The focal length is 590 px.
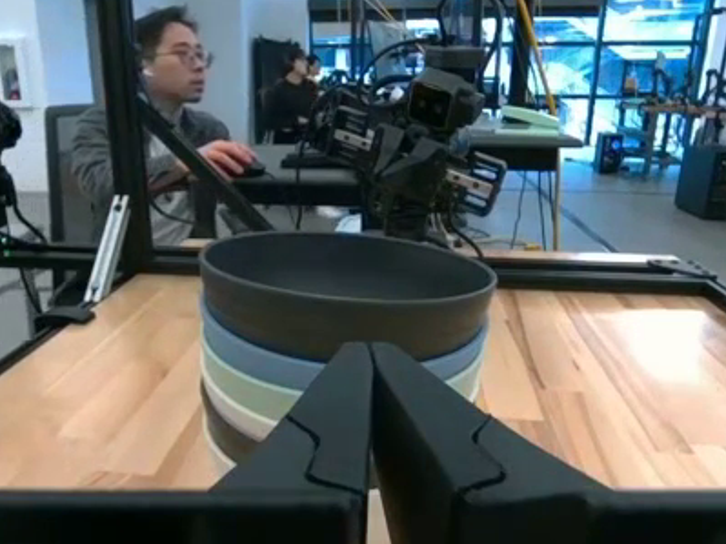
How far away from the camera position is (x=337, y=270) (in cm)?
37.8

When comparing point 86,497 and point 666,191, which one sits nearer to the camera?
point 86,497

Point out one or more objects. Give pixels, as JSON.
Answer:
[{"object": "person", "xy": [164, 106]}]

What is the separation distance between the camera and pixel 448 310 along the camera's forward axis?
0.879 feet

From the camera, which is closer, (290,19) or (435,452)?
(435,452)

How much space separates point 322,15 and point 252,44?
28.82 inches

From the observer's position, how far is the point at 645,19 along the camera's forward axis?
5.17 m

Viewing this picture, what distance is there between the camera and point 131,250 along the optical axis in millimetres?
761

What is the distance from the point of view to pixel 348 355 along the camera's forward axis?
0.10m

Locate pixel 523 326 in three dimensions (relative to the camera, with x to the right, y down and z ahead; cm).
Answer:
(16.9, 5.8, 64.3)

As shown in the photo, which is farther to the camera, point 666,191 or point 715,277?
point 666,191

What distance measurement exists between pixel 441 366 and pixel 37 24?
5501 mm

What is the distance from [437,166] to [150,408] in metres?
0.34

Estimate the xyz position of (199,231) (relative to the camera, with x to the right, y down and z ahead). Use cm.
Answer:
(-27.9, -6.8, 98.2)

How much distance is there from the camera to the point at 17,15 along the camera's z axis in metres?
4.56

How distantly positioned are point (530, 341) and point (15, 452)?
46.6 centimetres

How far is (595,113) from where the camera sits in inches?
213.39

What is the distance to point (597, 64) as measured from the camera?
528.9cm
